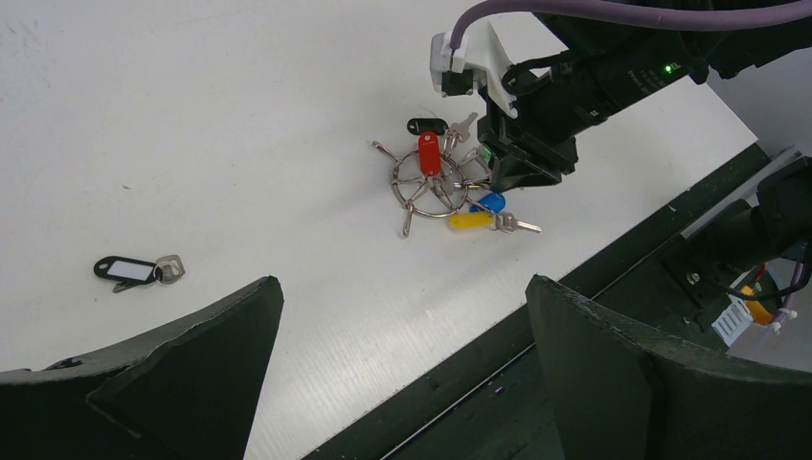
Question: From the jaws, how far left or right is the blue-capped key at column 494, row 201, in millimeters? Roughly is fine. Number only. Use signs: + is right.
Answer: 90

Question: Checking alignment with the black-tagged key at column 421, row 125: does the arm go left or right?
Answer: right

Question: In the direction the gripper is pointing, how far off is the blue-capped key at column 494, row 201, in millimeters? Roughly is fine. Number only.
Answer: 236

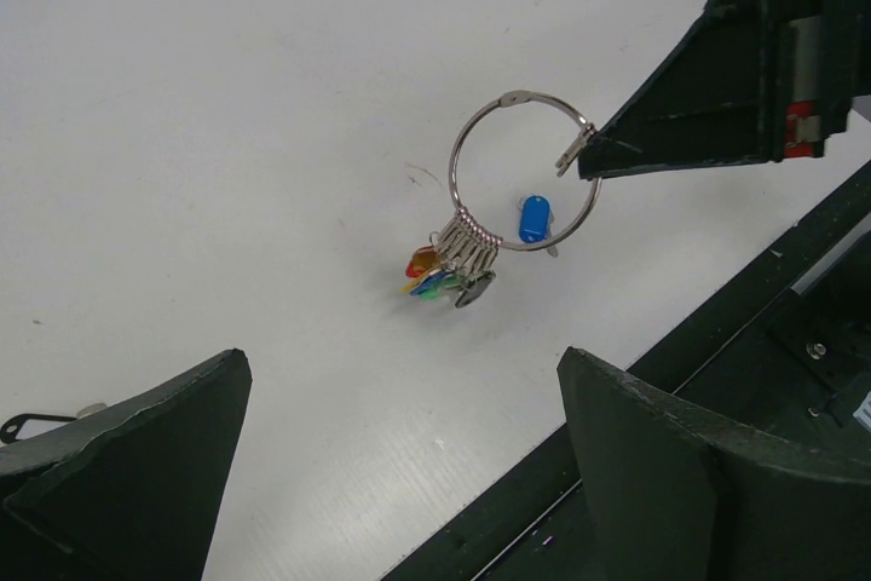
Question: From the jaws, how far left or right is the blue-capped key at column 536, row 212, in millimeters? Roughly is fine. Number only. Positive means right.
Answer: 107

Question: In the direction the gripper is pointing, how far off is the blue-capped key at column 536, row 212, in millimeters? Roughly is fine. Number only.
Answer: 265

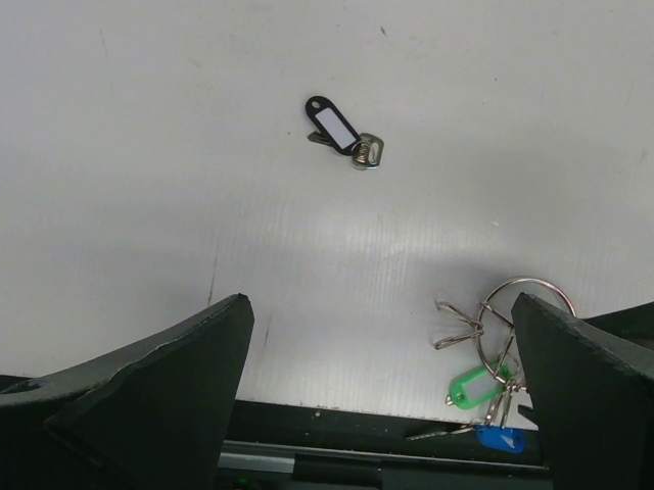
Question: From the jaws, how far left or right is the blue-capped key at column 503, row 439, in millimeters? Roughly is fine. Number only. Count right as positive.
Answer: 88

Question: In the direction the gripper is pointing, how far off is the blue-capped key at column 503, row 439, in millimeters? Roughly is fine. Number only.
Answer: 23

